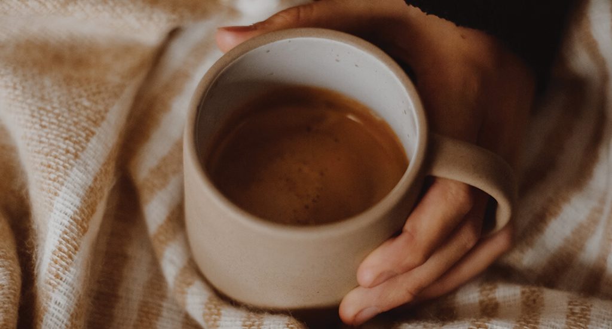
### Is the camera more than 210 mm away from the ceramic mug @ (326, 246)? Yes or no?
Yes

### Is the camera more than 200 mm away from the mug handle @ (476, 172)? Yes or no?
Yes

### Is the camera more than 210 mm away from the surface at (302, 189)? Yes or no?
Yes

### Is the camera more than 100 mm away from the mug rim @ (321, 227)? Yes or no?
Yes

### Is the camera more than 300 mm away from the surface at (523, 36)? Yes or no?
Yes

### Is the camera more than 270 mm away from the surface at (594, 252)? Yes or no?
Yes

